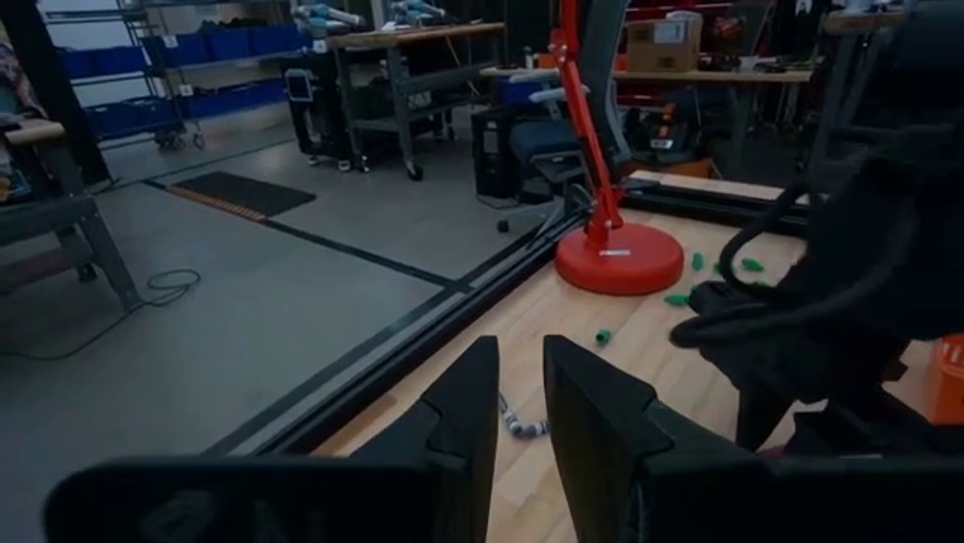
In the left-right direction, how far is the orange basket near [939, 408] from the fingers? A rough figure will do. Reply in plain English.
The lateral move that lines the hand up with the orange basket near [939, 408] is 31 centimetres right.
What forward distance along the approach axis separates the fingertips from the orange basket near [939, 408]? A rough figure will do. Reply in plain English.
Counting only the direction the gripper points, the orange basket near [939, 408] is ahead of the jaw tips by 19 centimetres.
